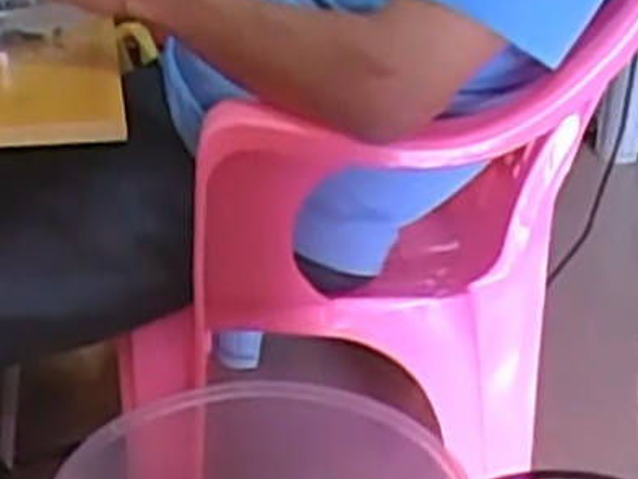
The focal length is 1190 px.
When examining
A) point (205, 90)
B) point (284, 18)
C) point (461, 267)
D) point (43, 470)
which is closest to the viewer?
point (284, 18)

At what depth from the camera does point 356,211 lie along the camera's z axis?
1021 mm

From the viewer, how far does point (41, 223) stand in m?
0.948

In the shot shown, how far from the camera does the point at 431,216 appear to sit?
1.080 meters

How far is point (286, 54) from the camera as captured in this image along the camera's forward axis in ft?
2.893

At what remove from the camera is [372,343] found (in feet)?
3.545

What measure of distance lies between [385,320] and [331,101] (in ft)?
0.745

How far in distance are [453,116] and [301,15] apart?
14.9cm

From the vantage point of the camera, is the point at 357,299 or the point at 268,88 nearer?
the point at 268,88

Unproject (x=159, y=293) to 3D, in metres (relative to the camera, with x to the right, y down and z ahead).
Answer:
(-0.134, 0.045, 0.996)

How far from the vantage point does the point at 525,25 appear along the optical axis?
0.923 metres

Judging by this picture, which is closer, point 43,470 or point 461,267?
point 461,267

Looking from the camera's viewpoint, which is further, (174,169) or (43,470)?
(43,470)

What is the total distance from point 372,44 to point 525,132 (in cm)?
14.0

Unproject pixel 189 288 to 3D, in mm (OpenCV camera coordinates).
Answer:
(-110, 41, 1002)

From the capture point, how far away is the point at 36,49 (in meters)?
1.071

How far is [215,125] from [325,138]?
86mm

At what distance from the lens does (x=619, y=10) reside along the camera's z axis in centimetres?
91.1

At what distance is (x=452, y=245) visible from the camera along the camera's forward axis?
1.124 meters

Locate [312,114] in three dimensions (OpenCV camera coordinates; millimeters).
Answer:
(-5, -99, 943)

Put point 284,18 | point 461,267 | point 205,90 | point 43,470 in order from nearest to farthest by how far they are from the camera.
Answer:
point 284,18, point 205,90, point 461,267, point 43,470

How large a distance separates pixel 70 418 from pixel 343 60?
31.30 inches

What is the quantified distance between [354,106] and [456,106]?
0.083 meters
